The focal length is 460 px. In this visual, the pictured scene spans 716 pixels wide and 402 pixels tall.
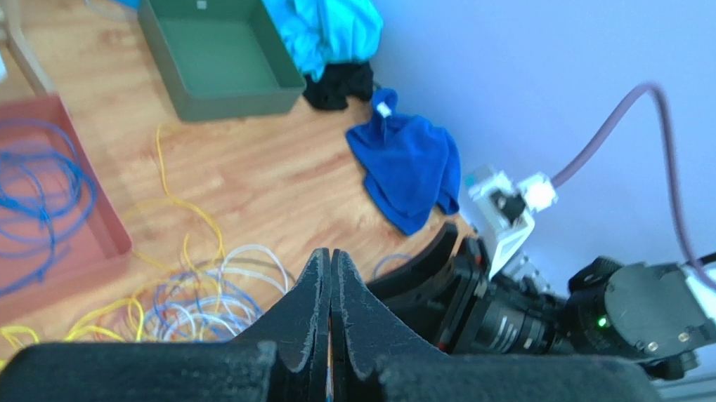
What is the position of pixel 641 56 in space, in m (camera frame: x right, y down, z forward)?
(0.352, -0.180, 0.583)

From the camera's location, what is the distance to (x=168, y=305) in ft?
1.560

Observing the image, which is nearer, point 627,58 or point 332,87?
point 627,58

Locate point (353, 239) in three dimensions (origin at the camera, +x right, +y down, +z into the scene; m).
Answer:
(-0.008, 0.055, 0.646)

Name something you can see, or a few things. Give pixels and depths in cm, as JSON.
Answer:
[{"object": "red tray", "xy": [112, 225], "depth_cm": 45.9}]

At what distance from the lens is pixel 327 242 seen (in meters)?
0.624

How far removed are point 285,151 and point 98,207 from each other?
268mm

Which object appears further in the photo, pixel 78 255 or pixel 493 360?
pixel 78 255

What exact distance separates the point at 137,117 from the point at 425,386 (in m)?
0.623

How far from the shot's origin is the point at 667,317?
278 millimetres

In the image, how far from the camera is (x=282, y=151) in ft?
2.173

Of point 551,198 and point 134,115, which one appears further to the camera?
point 134,115

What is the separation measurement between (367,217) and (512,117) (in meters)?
0.274

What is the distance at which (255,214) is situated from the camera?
23.15 inches

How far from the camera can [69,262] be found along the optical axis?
17.59 inches

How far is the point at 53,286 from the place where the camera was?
1.266 feet

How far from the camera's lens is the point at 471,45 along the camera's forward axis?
72.4cm

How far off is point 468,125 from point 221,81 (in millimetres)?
403
